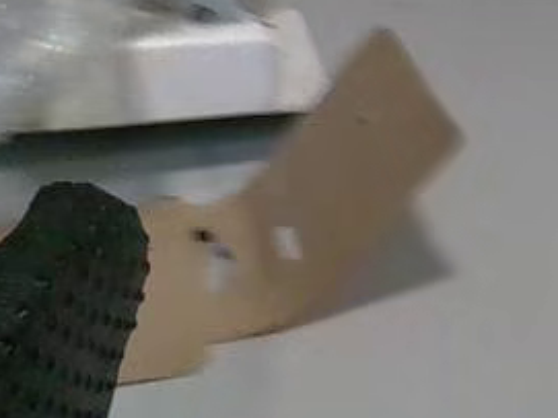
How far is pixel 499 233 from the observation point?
223mm

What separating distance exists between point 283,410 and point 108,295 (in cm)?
9.5

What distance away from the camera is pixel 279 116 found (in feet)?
0.92

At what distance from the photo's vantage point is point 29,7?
22.0cm

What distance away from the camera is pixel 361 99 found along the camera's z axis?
21.2 cm

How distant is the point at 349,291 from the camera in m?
0.21

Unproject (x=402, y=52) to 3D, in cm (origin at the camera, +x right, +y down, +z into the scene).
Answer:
(3.2, -4.0, 20.9)

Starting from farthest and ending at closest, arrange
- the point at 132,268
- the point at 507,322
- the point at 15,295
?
the point at 507,322 → the point at 132,268 → the point at 15,295

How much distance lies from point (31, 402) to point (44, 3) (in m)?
0.17

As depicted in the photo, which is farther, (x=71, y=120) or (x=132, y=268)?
(x=71, y=120)

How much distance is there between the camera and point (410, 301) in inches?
8.02

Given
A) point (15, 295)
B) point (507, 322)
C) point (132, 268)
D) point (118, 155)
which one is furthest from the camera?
point (118, 155)

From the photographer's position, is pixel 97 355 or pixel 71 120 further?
pixel 71 120

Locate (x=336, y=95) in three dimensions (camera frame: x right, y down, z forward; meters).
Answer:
(0.015, -0.030, 0.219)

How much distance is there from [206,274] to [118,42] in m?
0.07

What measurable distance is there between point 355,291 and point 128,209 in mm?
118

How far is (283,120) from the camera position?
279 mm

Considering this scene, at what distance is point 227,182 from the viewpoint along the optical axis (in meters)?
0.25

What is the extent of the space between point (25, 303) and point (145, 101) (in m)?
0.18

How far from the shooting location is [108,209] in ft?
0.30

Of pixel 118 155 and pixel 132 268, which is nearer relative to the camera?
pixel 132 268

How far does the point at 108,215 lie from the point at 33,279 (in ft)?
0.05

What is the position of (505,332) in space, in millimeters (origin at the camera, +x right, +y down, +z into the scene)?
(53, 29, 192)
